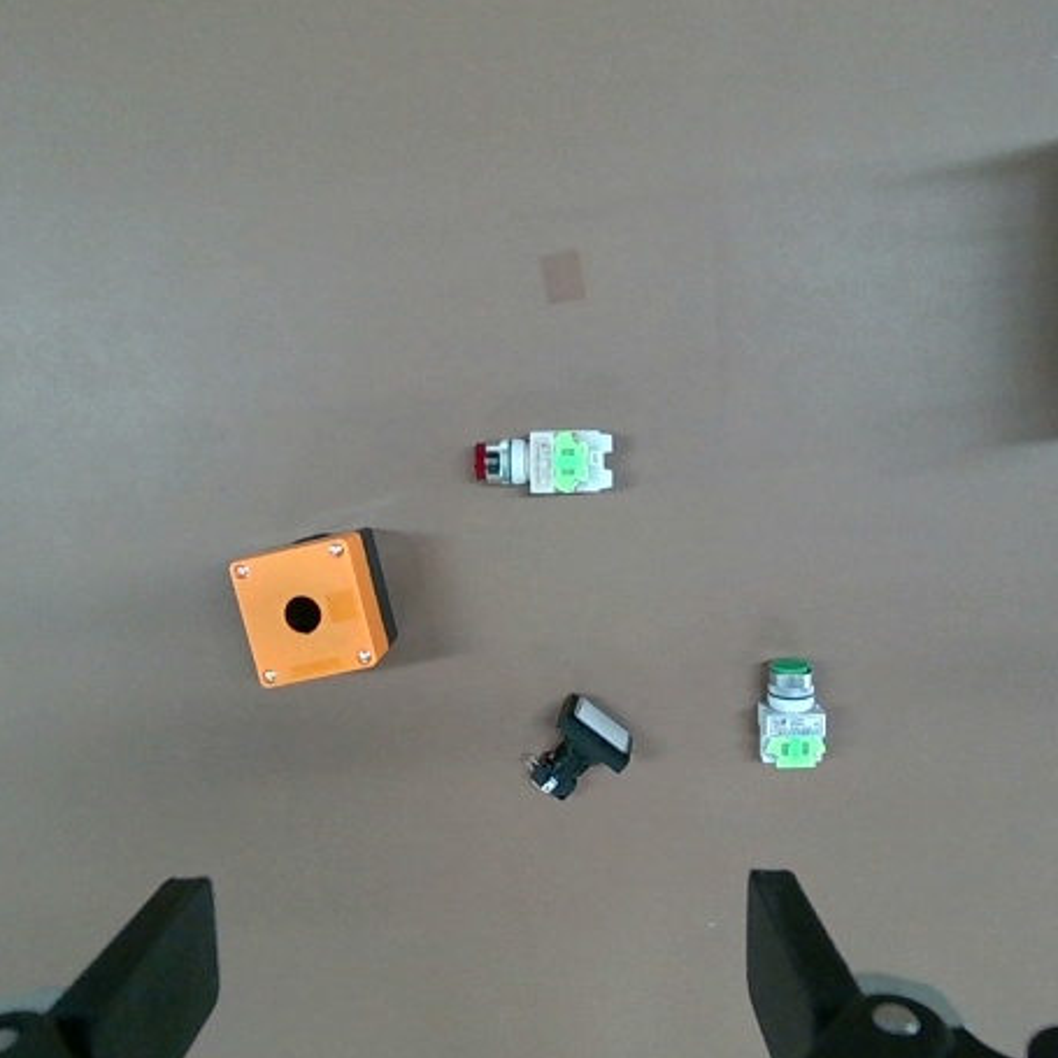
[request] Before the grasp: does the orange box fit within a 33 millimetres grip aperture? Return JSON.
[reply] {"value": false}
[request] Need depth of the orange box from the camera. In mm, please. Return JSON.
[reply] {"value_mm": 521}
